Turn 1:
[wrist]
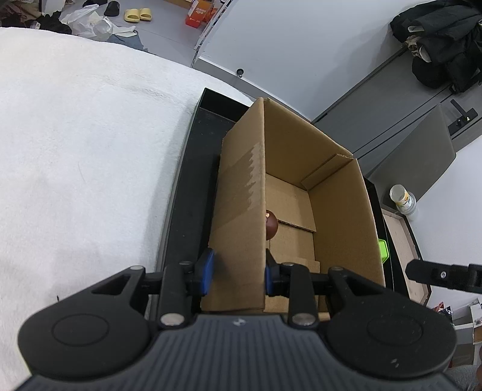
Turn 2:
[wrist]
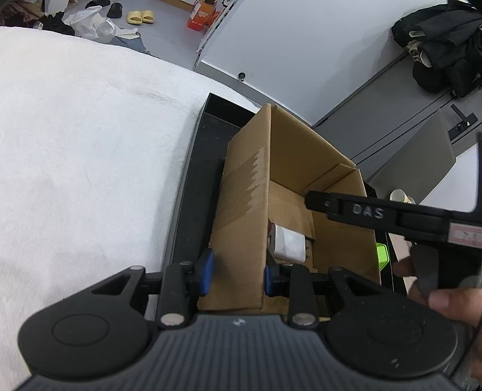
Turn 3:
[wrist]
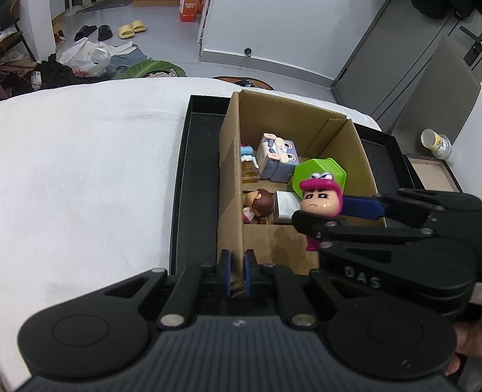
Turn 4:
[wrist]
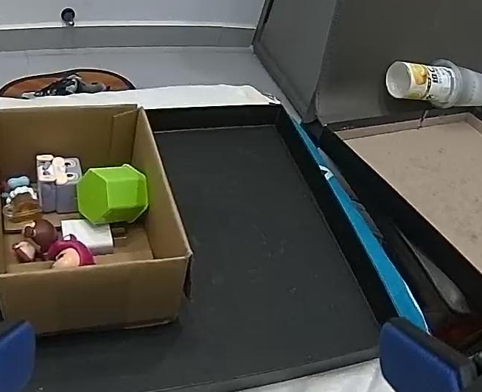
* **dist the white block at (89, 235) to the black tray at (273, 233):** 20.4 centimetres
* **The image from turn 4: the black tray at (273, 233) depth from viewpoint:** 60.5 centimetres
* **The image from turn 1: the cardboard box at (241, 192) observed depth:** 16.5 centimetres
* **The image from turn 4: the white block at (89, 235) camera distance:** 51.0 centimetres
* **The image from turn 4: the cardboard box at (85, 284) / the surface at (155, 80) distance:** 129.1 centimetres
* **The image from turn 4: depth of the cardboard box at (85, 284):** 40.1 centimetres
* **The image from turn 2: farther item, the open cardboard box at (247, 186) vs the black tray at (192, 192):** the black tray
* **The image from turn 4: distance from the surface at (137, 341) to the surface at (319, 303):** 19.1 centimetres
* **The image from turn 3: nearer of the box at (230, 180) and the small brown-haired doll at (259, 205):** the box
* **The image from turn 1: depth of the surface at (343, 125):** 127.2 centimetres
